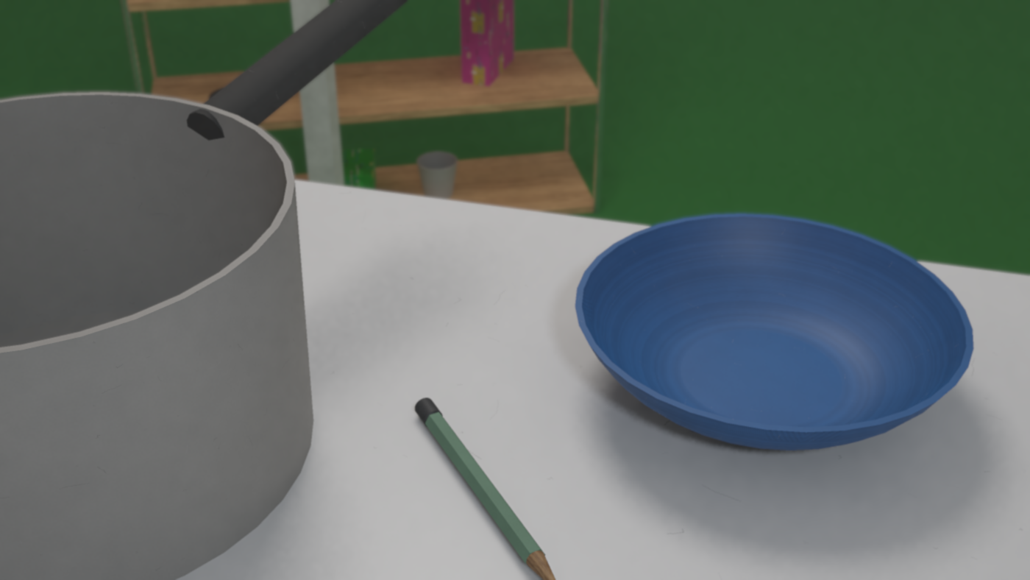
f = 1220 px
**Question:** From this vantage point, how far off is the bowl at pixel (773, 329), in cm? Reply in plain English.
**Answer:** Depth: 57.6 cm.

**Question:** Camera-to-spot at (521, 529) range, in cm? Reply in plain English.
**Answer:** Looks like 45.7 cm.

**Question:** How far are the bowl at pixel (773, 329) and the spot at (243, 194) from each other, in cm? Reply in plain English.
**Answer:** About 25.1 cm.

**Question:** Range to the spot at (872, 121), in cm? Reply in plain English.
**Answer:** I'd say 294.1 cm.

